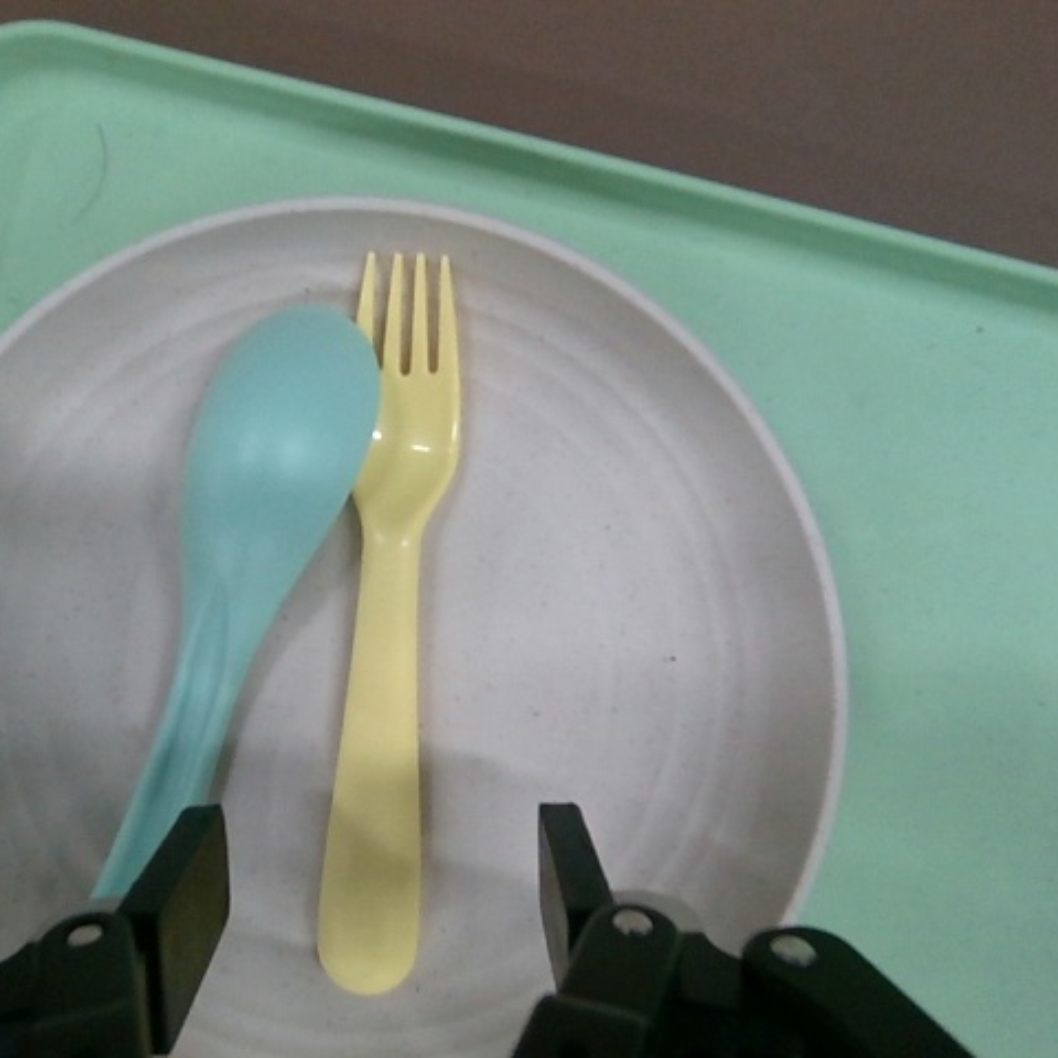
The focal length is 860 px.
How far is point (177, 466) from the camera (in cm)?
18.2
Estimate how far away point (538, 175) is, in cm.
18.7
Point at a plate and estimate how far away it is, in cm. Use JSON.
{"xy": [635, 640], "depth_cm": 18.8}
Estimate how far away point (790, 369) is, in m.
0.190
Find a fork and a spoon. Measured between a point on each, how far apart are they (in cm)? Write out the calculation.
Fork: pixel (371, 891), depth: about 18.1 cm
Spoon: pixel (283, 430), depth: about 16.5 cm
Offset across the image: about 9.7 cm
Depth offset = 18.1 - 16.5 = 1.6 cm
Distance = sqrt(offset across the image^2 + depth offset^2) = sqrt(9.7^2 + 1.6^2) = 9.8 cm
